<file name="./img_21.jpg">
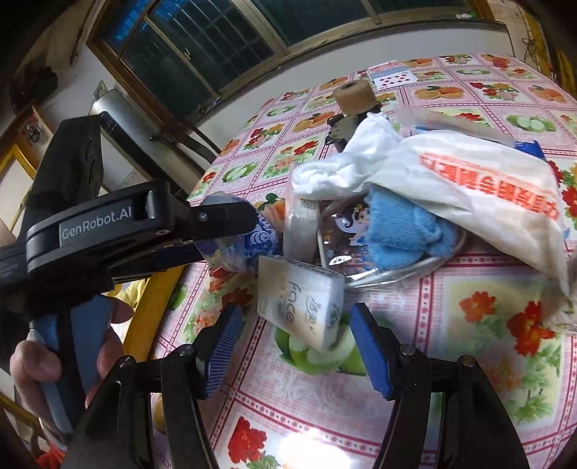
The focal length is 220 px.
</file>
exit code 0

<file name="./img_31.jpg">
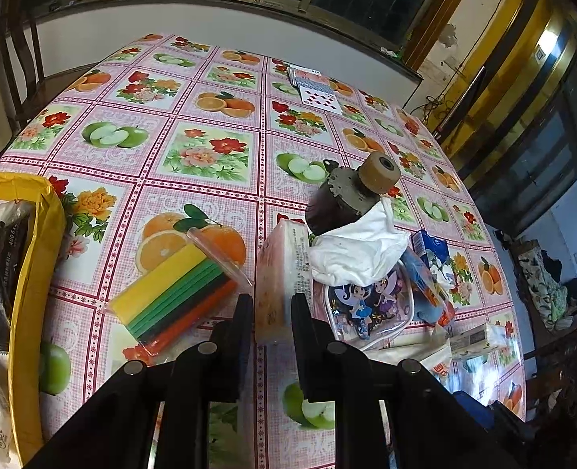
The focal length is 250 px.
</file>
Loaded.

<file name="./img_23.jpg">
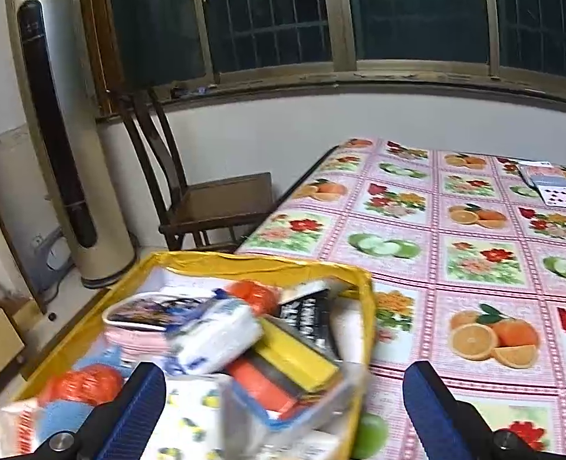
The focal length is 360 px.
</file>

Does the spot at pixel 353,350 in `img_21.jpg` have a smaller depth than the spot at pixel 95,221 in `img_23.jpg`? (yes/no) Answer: yes
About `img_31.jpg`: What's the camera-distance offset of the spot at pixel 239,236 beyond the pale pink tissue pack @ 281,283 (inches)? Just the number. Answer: 3.0
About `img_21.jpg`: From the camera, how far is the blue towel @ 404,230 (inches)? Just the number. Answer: 3.5
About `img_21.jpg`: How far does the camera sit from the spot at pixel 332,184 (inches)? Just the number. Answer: 4.8
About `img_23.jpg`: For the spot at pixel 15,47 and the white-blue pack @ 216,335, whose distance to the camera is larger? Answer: spot at pixel 15,47
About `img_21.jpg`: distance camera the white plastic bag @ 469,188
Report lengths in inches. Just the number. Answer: 2.8
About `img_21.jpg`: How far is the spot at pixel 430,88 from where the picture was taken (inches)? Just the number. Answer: 10.0
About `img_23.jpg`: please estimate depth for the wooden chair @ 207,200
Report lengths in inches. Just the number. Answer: 55.7
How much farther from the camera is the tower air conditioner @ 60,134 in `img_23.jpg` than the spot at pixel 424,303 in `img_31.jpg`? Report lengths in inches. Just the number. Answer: 50.1
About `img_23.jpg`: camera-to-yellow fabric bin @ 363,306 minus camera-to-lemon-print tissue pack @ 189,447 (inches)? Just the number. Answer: 4.8
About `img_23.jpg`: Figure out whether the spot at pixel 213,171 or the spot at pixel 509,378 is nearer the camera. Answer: spot at pixel 509,378
